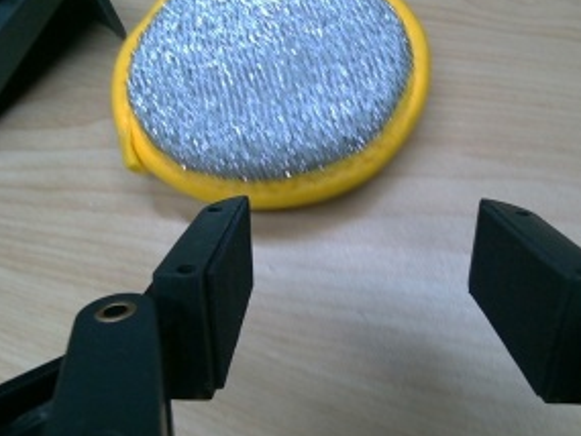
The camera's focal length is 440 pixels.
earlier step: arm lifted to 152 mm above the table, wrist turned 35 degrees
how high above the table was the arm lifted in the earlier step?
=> the arm was lifted to 152 mm above the table.
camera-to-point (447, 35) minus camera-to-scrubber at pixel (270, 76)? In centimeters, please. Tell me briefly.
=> 4.0cm more distance.
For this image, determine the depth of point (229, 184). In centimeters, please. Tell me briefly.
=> The camera is 14.6cm from point (229, 184).
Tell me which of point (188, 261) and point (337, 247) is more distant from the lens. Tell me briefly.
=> Point (337, 247) lies farther out.
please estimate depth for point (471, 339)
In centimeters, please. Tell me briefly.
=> The depth is 13.2cm.
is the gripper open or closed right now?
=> the gripper is open.
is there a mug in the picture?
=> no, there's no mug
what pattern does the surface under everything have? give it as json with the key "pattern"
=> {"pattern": "wood grain"}
